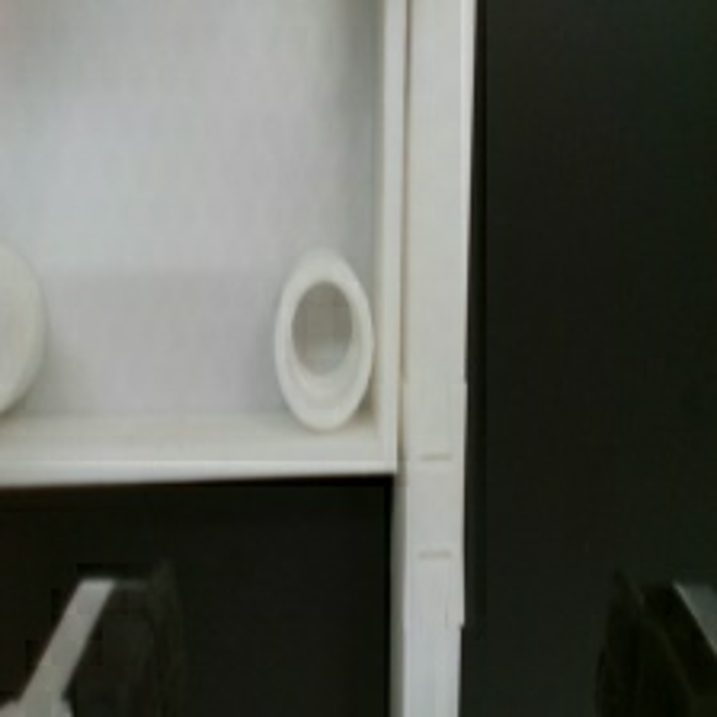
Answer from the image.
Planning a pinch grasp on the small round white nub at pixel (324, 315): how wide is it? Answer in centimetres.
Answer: The width of the small round white nub at pixel (324, 315) is 3.2 cm.
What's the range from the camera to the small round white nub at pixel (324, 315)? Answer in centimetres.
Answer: Seen from the camera, the small round white nub at pixel (324, 315) lies at a depth of 19.0 cm.
